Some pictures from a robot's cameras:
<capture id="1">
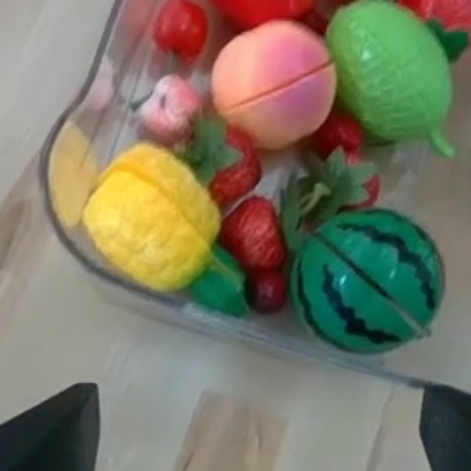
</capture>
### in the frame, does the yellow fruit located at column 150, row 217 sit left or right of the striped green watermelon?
Left.

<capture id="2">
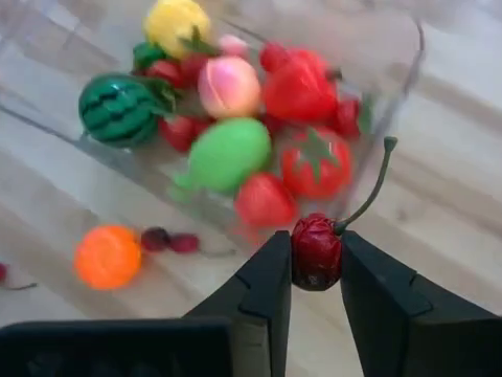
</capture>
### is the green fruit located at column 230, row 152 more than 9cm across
No.

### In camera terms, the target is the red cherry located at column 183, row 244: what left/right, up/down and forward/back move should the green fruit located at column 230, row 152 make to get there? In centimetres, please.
4.3cm to the left, 7.3cm down, 2.3cm forward.

